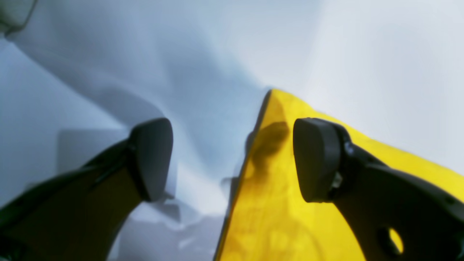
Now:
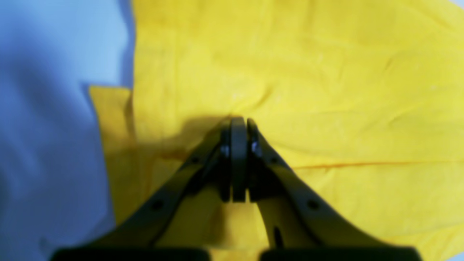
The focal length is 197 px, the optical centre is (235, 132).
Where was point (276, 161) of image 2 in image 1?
on the gripper
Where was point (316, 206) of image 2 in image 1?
on the gripper
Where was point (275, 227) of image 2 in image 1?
on the gripper
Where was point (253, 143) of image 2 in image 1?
on the gripper
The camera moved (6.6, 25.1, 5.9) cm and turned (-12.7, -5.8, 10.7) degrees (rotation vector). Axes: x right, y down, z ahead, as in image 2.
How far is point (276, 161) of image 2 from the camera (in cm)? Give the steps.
Same point in image 1: it moves with the camera, so can't triangulate
Estimated depth ≈ 8.5 cm
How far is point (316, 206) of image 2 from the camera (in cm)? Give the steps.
Same point in image 1: it moves with the camera, so can't triangulate
Estimated depth ≈ 6.3 cm
